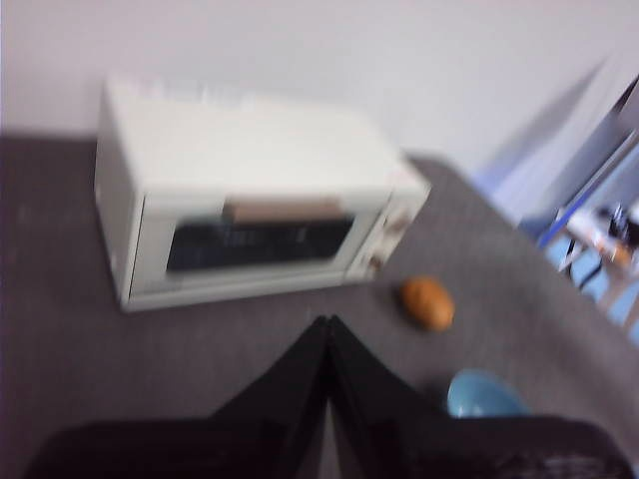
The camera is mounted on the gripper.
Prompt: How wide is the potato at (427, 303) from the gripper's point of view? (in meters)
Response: 0.066 m

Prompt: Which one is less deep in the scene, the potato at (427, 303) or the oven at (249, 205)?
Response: the oven

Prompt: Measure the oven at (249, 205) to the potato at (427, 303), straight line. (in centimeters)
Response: 33.6 cm

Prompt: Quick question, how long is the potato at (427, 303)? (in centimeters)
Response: 9.3 cm

